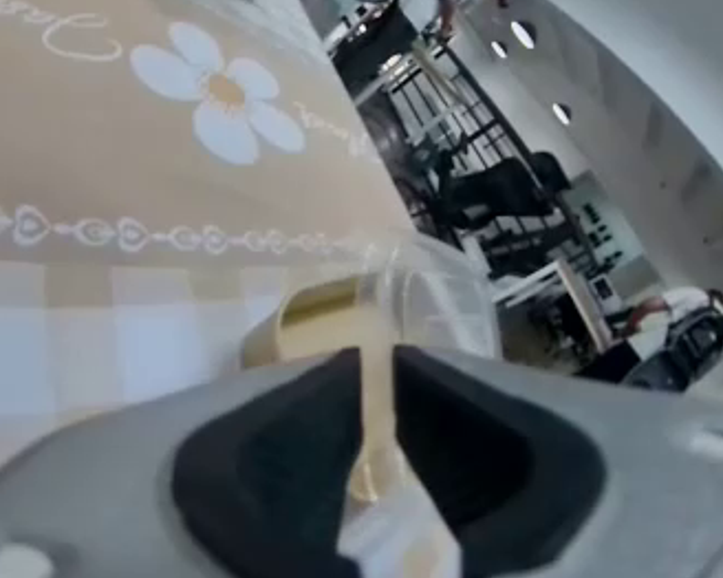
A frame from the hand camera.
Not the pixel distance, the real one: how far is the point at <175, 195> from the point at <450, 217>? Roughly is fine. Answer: 7 feet
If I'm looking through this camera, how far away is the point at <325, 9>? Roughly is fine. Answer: 11 feet
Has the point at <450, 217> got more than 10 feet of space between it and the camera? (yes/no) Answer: no
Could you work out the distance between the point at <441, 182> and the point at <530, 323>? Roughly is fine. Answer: 8 feet
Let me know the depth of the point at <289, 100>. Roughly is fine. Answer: 1 foot
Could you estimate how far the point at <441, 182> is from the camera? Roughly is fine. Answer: 7 feet
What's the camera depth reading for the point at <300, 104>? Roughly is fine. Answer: 1 foot
